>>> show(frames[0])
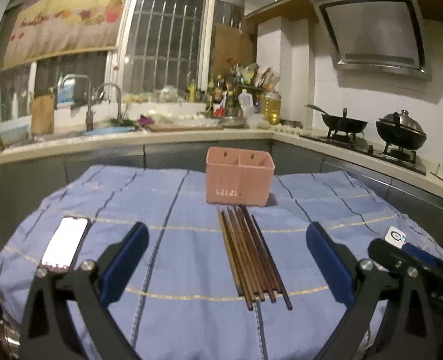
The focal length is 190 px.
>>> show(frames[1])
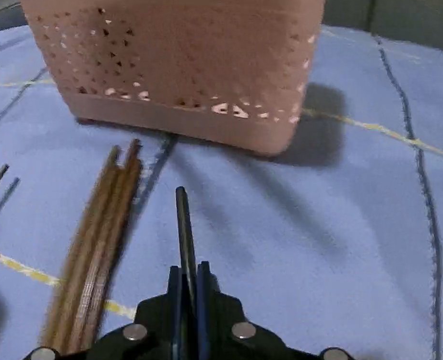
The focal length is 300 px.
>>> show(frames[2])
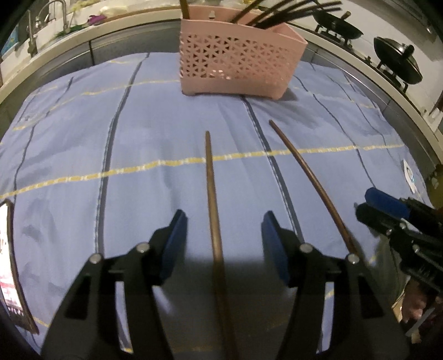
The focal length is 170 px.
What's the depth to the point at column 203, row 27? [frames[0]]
I'd say 124 centimeters.
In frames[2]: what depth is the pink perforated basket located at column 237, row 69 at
18 centimeters.
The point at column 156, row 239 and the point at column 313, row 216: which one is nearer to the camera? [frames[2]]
It's the point at column 156, row 239.
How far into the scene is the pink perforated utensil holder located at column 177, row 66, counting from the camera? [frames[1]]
About 14 centimeters.
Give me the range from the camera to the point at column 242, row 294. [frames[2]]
Approximately 10 centimeters.
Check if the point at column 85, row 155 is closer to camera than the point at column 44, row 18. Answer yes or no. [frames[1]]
No.
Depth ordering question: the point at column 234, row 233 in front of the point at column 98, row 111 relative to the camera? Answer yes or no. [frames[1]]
Yes.
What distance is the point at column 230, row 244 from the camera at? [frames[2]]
I'd estimate 12 centimeters.
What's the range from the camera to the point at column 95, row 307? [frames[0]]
Roughly 4 centimeters.
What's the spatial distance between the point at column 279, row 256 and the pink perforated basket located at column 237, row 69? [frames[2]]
20 centimeters
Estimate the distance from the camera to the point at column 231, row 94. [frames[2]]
Depth: 22 centimeters.
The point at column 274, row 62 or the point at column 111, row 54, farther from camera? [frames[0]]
The point at column 274, row 62 is farther.
